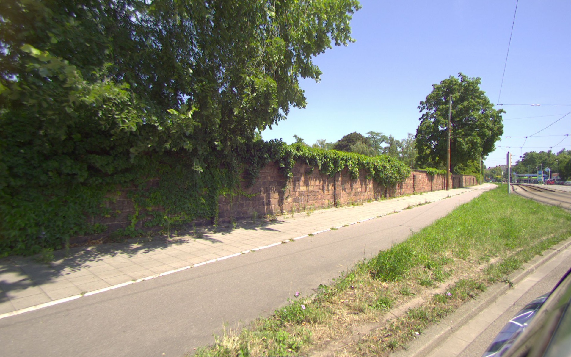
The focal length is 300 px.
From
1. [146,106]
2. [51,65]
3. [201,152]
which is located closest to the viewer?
[51,65]

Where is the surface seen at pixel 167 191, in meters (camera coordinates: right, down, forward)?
(-2.63, 0.36, 6.81)

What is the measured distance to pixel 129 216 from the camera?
6.16 meters

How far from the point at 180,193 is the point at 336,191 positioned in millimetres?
7903

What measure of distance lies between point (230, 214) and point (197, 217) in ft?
3.30

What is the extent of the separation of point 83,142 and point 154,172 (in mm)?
1529

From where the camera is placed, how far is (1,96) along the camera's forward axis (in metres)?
3.20

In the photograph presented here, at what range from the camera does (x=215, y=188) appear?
7.82 meters

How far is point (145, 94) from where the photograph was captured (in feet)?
16.9

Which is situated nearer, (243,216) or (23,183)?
(23,183)

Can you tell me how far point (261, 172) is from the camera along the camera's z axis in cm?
949

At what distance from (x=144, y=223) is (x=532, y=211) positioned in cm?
1416

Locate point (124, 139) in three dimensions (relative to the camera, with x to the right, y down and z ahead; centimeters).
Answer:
(-297, -65, 558)

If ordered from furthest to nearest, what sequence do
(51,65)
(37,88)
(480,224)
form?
(480,224) > (37,88) > (51,65)

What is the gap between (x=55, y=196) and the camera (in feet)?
16.7

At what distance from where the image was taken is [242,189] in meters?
8.74

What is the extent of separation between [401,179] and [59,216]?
18694mm

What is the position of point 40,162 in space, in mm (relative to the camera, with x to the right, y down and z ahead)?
(-3876, -196, 4749)

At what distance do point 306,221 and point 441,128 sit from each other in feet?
160

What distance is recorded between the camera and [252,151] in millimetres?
8665

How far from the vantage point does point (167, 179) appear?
682 centimetres

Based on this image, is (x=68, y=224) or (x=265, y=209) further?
(x=265, y=209)

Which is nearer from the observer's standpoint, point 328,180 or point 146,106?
point 146,106
